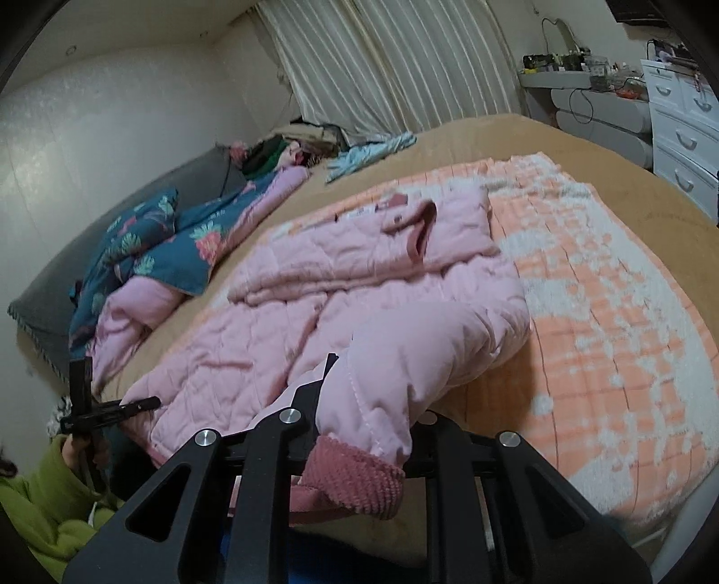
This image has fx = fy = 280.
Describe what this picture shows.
A black gripper holds part of a pink quilted garment laid on a bed with an orange and white blanket, while a person in green holds another gripper at the left.
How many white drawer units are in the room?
One
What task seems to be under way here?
Folding a padded garment
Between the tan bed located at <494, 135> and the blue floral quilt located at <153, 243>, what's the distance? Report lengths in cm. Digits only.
149.2
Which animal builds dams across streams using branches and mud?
Beavers build dams out of branches and mud.
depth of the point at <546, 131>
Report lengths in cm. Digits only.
75.2
